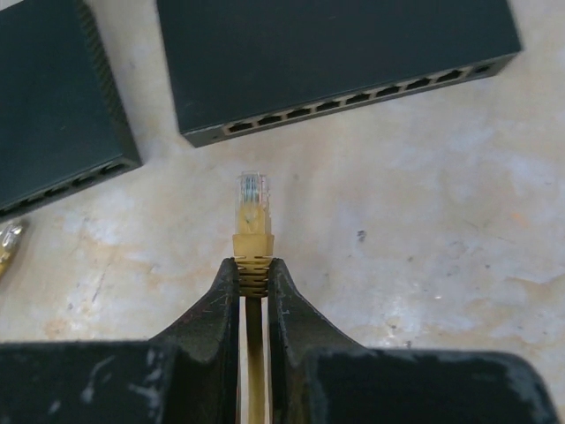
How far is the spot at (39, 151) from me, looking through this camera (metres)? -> 0.183
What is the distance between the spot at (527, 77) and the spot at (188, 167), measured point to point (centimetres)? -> 17.8
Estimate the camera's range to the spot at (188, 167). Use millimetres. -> 202
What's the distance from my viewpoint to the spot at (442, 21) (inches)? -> 6.9
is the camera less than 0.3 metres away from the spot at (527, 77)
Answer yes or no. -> Yes.
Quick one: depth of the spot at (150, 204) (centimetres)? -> 20.1
